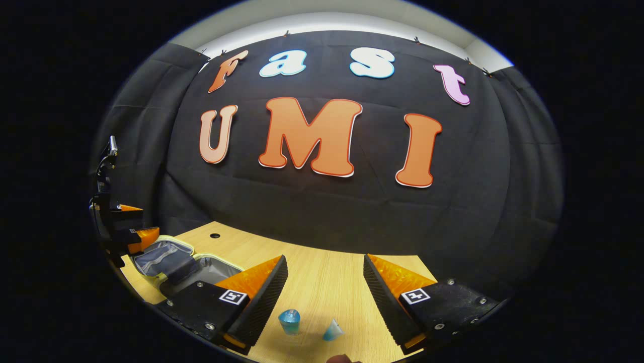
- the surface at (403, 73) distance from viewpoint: 17 in
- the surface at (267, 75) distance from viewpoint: 21 in
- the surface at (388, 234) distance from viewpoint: 23 in
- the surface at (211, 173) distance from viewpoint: 25 in
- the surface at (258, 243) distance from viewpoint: 25 in
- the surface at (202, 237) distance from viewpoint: 22 in
